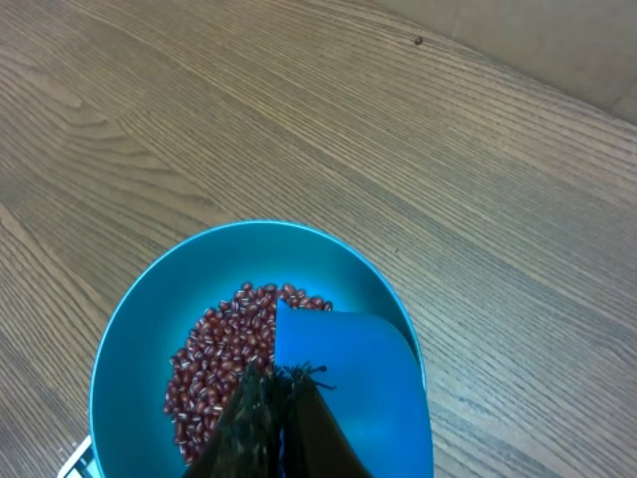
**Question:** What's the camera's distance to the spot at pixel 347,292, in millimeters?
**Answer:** 263 millimeters

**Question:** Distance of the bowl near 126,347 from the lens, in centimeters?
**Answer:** 23.3 centimeters

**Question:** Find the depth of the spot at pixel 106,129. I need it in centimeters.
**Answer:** 39.4 centimeters

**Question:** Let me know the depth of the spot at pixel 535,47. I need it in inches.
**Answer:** 14.0 inches

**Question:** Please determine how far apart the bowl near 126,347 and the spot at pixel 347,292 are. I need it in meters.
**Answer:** 0.131 meters

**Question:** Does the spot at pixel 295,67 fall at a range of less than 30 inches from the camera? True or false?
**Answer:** True

